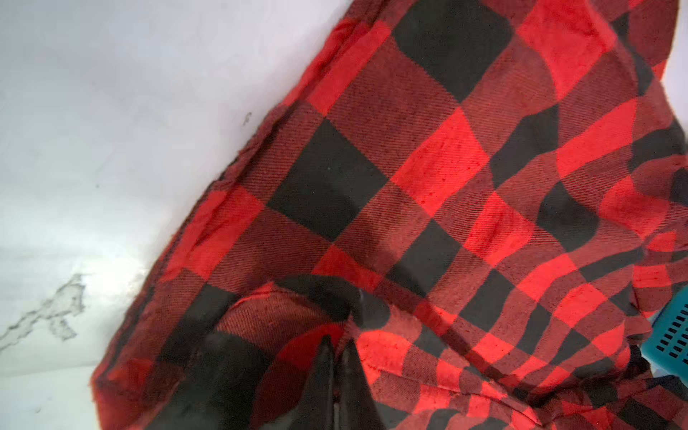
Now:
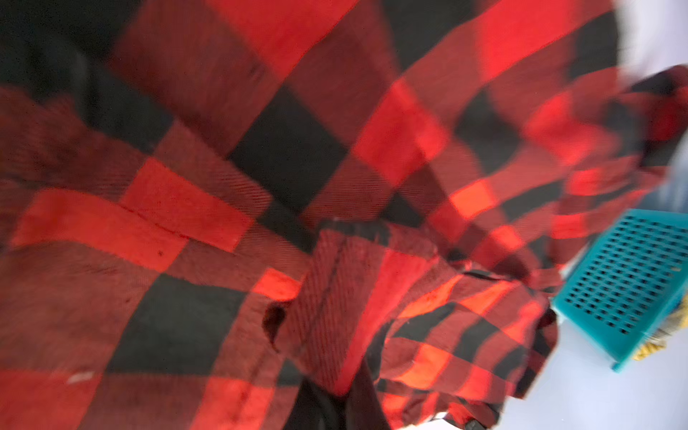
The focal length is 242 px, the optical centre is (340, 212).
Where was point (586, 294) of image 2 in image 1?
[682, 345]
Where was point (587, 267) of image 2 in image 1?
[678, 315]
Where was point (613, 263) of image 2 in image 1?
out of view
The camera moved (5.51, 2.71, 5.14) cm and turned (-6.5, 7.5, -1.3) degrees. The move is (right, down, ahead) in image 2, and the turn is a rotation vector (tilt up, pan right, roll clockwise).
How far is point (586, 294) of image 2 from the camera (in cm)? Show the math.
Match in image 1: (682, 345)
Lens distortion: small, but non-square pixels can throw off triangulation
Depth by eye ≈ 40.0 cm
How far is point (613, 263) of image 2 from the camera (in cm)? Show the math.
Match in image 1: out of view, so can't triangulate
Depth by eye ≈ 39.2 cm
